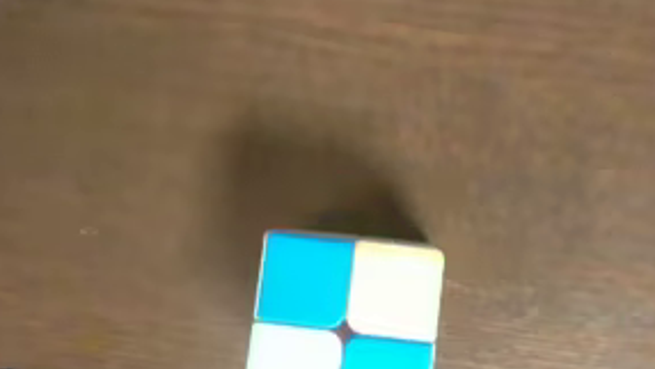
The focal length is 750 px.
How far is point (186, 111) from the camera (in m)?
0.259
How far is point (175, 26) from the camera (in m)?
0.262
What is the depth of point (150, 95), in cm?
26.0
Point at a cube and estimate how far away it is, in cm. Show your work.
Location: (349, 301)
Opposite edges: (256, 321), (433, 340)
Size in pixels = √((433 - 256)² + (340 - 321)²) = 178 px
True size ≈ 4.9 cm
Depth = focal length × true size / size in pixels = 750 × 4.9 / 178 = 20.6 cm
